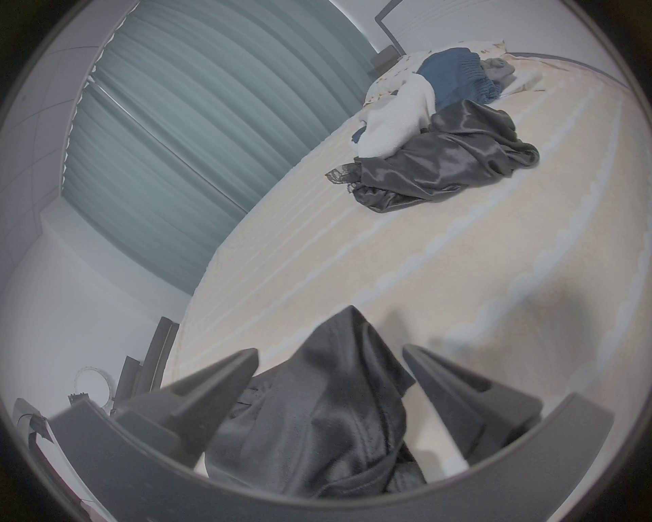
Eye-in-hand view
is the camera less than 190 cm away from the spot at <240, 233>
Yes
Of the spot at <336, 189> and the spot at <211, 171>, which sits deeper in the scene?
spot at <211, 171>
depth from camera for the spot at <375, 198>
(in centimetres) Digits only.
21.8
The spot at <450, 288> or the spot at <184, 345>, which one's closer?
spot at <450, 288>
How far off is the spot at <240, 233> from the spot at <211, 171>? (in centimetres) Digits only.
83.2
